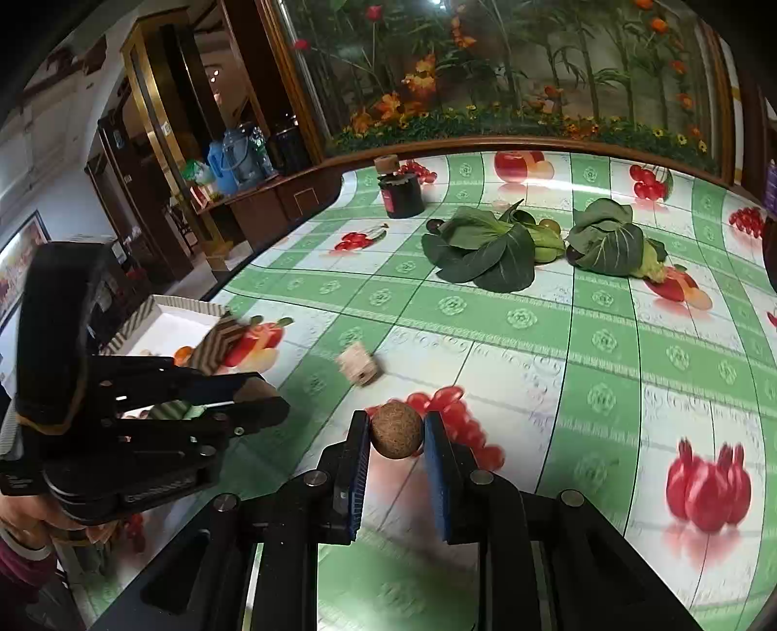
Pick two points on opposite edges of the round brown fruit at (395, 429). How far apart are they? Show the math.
Physical size ≈ 2.5 cm
Edges: (390, 398), (401, 459)
Size in the image = √((401 - 390)² + (459 - 398)²) = 62 px
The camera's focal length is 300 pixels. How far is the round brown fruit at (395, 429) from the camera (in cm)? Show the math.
Depth = focal length × physical size / size in the image = 300 × 2.5 / 62 = 12.1 cm
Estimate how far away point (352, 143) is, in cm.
111.6
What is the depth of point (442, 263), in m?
0.28
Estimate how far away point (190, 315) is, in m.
0.33
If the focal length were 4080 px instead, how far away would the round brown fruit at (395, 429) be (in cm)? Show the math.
Depth = focal length × physical size / size in the image = 4080 × 2.5 / 62 = 164.5 cm
